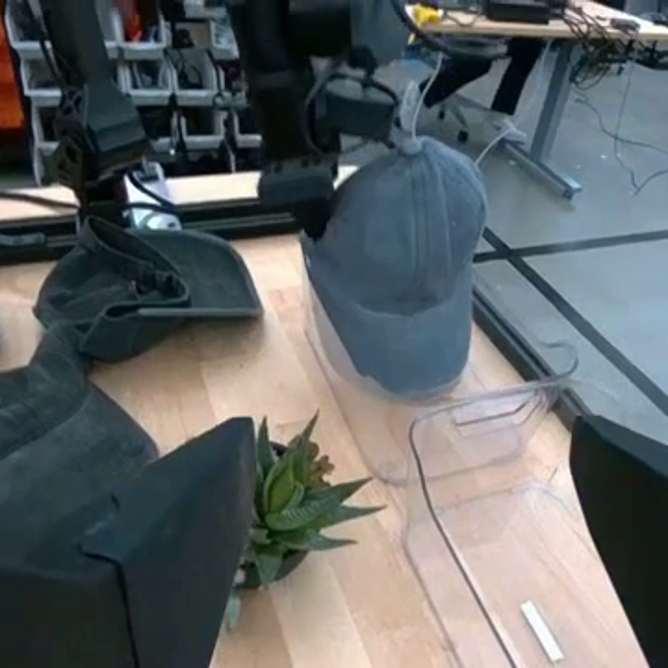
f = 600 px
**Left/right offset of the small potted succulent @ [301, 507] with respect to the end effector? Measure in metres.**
0.041 m to the left

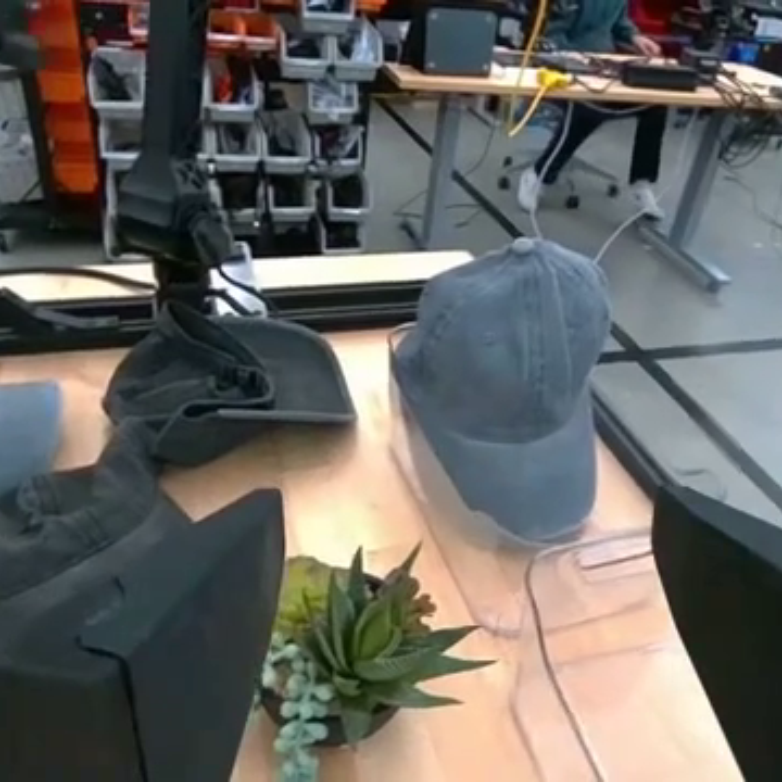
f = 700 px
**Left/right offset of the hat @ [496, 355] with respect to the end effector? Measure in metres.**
0.056 m to the right

